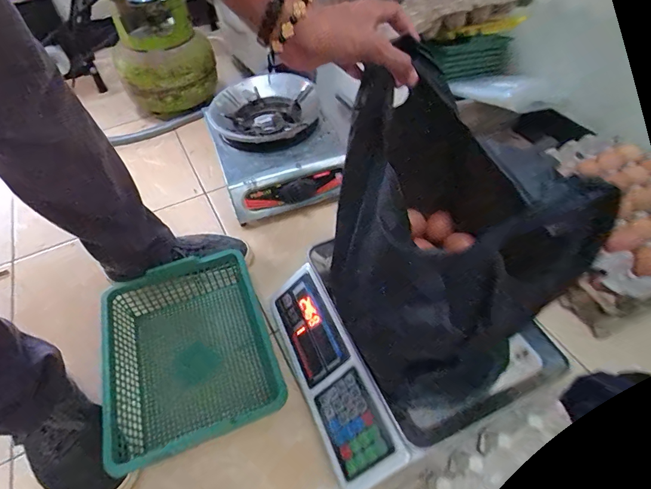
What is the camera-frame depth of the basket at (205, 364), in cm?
59.0
